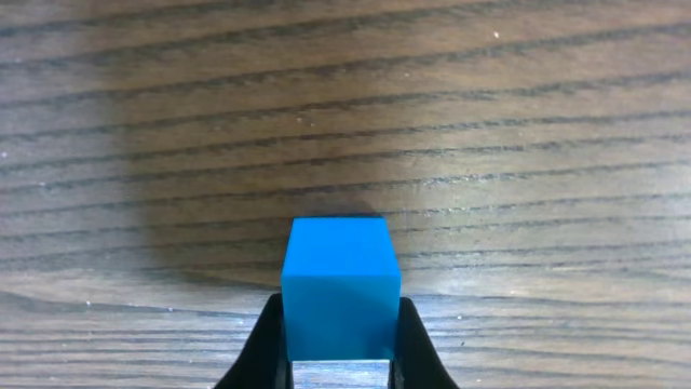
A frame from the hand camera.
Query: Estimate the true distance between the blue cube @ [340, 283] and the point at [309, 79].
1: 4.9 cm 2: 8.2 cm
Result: 1
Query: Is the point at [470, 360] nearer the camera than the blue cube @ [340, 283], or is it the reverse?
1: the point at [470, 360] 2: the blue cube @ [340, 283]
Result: 2
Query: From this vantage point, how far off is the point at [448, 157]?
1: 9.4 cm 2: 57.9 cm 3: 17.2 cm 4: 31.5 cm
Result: 1
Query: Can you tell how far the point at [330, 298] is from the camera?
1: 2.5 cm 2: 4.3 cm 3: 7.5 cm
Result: 3
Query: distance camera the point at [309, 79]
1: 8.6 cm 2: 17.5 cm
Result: 1
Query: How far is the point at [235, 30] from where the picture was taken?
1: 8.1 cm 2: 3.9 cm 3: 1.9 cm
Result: 1
